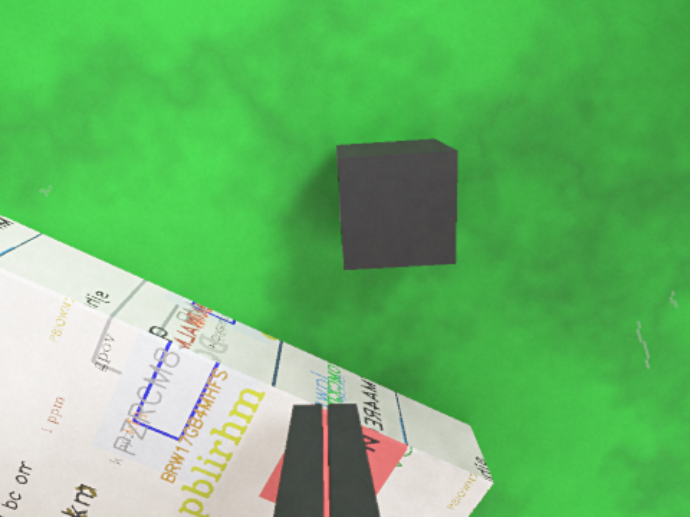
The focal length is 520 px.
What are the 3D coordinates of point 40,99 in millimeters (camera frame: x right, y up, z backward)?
(-77, 40, -129)

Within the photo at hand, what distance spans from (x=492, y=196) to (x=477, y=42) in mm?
39

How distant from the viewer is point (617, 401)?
16.3 centimetres

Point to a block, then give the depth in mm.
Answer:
(397, 203), 115 mm

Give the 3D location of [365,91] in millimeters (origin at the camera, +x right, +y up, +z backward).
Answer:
(5, 42, -132)

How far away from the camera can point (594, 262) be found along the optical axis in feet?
0.49

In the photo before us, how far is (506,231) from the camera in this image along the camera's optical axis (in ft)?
0.47

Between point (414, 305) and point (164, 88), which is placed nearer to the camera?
point (164, 88)

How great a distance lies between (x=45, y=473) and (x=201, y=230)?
0.08 meters

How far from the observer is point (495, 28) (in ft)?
0.42

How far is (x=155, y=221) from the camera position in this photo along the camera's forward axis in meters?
0.14

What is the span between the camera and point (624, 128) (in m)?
0.14

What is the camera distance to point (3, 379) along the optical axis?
0.13 m

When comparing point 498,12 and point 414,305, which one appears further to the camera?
point 414,305

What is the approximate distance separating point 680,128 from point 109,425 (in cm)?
16.3

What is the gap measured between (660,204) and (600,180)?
1.8cm

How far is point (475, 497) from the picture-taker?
14.1 cm
